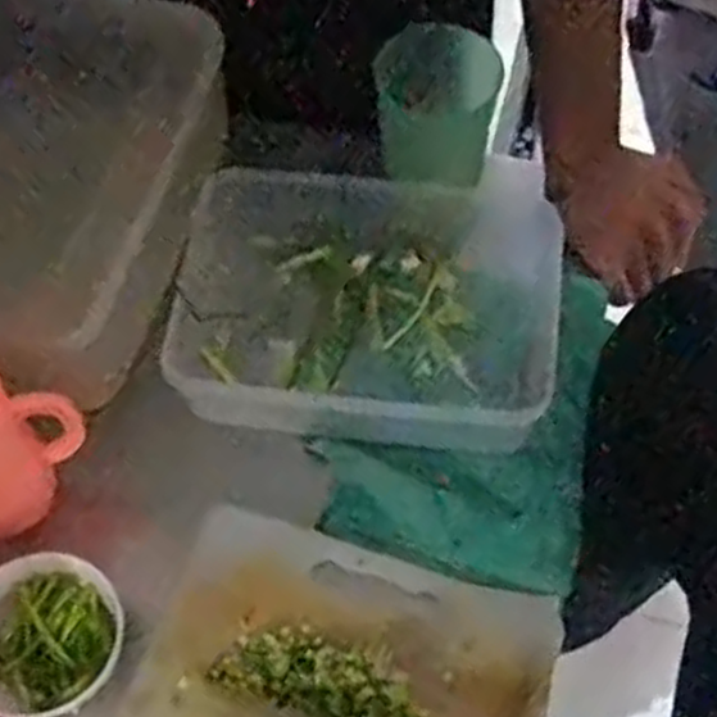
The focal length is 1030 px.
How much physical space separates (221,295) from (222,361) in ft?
0.151

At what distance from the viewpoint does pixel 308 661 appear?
573mm

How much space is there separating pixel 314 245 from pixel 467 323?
0.394ft

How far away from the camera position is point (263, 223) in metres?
0.718

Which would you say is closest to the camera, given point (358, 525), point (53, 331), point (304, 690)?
point (304, 690)

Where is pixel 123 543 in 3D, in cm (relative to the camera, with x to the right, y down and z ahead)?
(-14.6, 11.5, 63.7)

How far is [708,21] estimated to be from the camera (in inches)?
29.14

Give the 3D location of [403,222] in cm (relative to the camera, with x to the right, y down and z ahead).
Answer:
(3.1, -9.3, 71.0)

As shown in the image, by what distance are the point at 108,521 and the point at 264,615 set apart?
119 millimetres

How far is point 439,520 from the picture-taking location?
631 mm

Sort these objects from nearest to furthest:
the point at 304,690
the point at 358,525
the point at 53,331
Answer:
the point at 304,690 → the point at 358,525 → the point at 53,331

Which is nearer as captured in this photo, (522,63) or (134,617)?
(134,617)

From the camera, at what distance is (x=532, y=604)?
1.965 ft

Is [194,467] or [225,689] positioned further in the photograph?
[194,467]

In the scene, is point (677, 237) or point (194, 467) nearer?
point (194, 467)

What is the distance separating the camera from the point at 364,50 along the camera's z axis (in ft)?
2.263

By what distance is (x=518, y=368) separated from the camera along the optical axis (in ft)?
2.215

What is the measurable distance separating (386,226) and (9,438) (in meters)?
0.286

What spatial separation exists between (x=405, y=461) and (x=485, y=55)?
0.882ft

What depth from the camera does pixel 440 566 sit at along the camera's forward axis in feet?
2.029

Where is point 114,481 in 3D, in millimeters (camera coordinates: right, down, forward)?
(-156, 79, 659)

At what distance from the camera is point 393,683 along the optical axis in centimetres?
57.4

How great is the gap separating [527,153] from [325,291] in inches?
6.61
